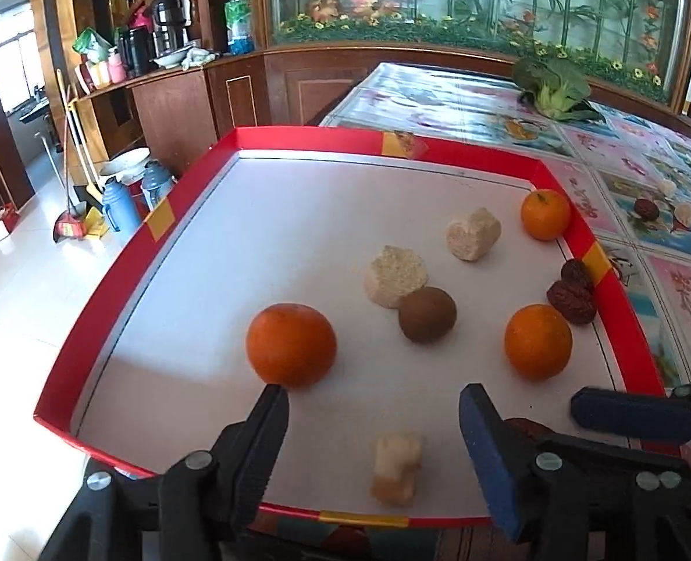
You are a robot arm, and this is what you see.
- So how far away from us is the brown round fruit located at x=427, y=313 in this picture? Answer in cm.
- 14.2 centimeters.
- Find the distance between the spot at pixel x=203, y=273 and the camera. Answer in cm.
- 18.5 centimeters.
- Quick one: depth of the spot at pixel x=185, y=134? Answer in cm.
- 134.3 centimeters.
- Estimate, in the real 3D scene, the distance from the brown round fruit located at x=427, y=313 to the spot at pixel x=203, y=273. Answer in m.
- 0.121 meters.
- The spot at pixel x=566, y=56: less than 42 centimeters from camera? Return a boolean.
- False
